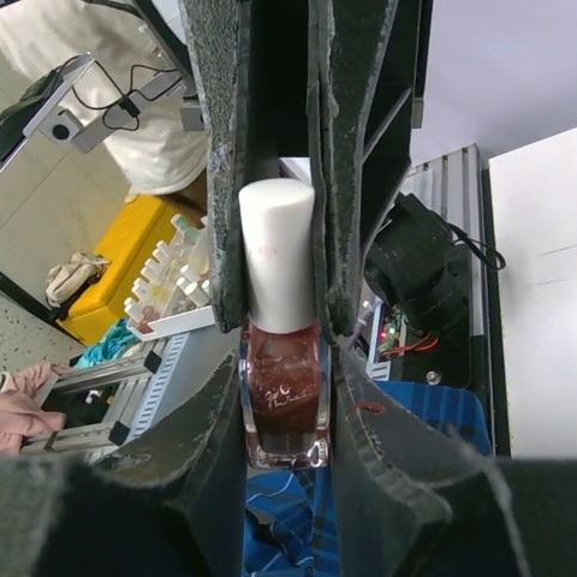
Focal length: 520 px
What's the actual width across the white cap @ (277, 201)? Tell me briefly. Probably around 1.3 centimeters.
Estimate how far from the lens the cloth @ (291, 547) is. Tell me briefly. Somewhere near 41.8 centimeters.
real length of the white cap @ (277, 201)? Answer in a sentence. It's about 3.2 centimeters long.
